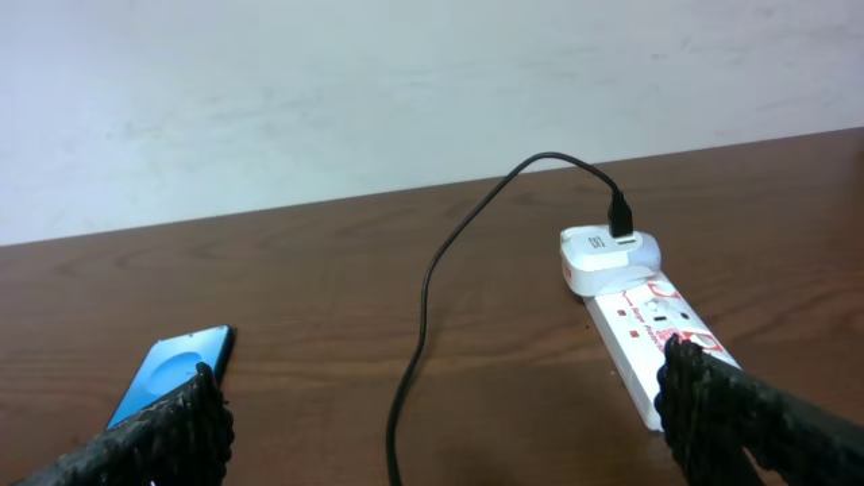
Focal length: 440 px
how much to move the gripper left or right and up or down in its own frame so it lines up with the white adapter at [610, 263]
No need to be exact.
It's 132 mm right and 77 mm down in the gripper's frame.
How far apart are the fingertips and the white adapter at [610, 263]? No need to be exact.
The white adapter at [610, 263] is 263 mm away.
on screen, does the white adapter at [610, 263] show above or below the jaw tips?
The white adapter at [610, 263] appears above the jaw tips in the 2D image.
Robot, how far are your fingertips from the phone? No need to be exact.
The gap is 351 mm.
